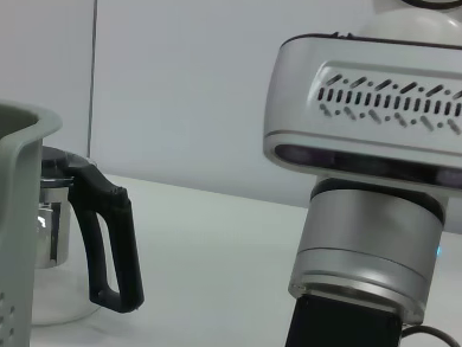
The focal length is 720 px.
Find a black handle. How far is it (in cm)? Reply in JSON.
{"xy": [94, 196], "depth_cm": 49.7}
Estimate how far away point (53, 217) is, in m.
0.522
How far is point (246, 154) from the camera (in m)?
0.892
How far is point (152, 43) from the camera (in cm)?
88.0
